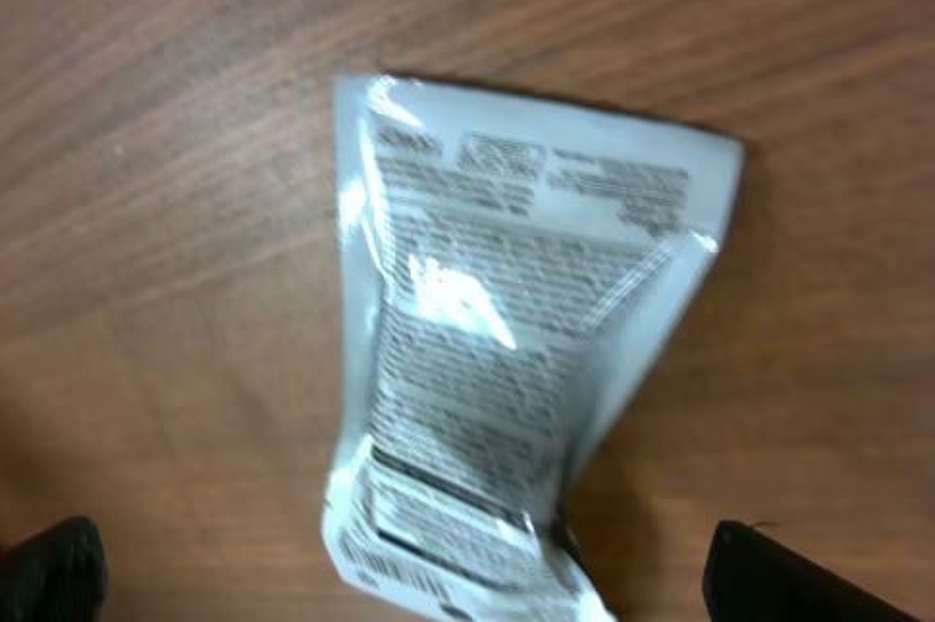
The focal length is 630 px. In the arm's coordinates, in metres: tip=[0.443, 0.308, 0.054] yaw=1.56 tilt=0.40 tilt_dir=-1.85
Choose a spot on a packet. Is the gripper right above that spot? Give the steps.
Packet: at (507, 341)
Where the gripper would land: (480, 426)
Error right in the image ≈ 0.005 m
Error up in the image ≈ 0.019 m
Image right, in the arm's axes = (cos(yaw), sin(yaw)) = (cos(1.56), sin(1.56)) = (0.011, 1.000)
Image up, in the arm's axes = (-sin(yaw), cos(yaw)) = (-1.000, 0.011)
Move = error right × image right + error up × image up = 0.005 × (0.011, 1.000) + 0.019 × (-1.000, 0.011) = (-0.019, 0.005) m
Target = tip + move = (0.443, 0.308) + (-0.019, 0.005) = (0.424, 0.313) m
Distance to move = √((-0.019)² + 0.005²) = 0.01965 m
Lined up (within 0.02 m)? 0.01965 < 0.02, so yes
